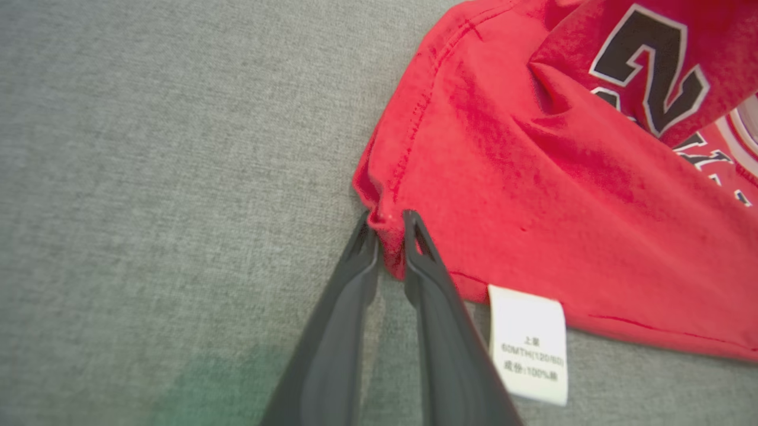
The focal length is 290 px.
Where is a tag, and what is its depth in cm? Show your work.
Location: (529, 344)
Opposite edges: (527, 293), (529, 398)
Size in pixels = √((529 - 527)² + (398 - 293)²) = 105 px
Physical size ≈ 3.3 cm
Depth = focal length × physical size / size in pixels = 290 × 3.3 / 105 = 9.1 cm
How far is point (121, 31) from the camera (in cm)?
11.4
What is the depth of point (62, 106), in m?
0.093
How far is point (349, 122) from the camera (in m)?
0.122
